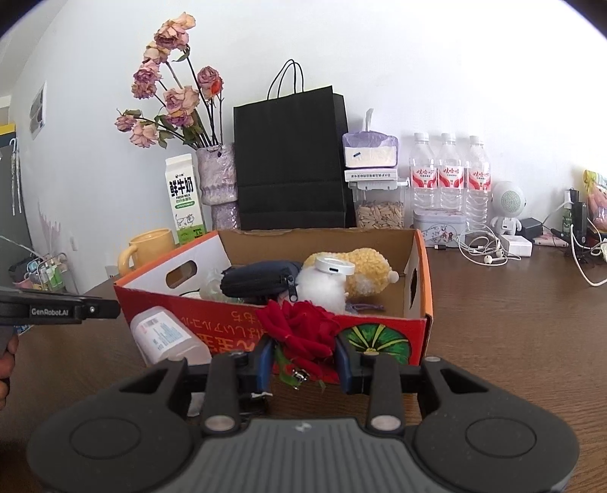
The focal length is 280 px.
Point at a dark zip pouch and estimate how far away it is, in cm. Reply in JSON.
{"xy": [258, 283], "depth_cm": 25.2}
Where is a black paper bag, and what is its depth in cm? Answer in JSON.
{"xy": [292, 163], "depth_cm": 56.2}
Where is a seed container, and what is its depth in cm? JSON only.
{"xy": [379, 207], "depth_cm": 52.6}
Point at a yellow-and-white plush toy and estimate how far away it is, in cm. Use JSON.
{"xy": [364, 269], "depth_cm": 29.5}
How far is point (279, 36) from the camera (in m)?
0.531
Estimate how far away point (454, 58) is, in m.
0.427
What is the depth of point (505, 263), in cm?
39.5
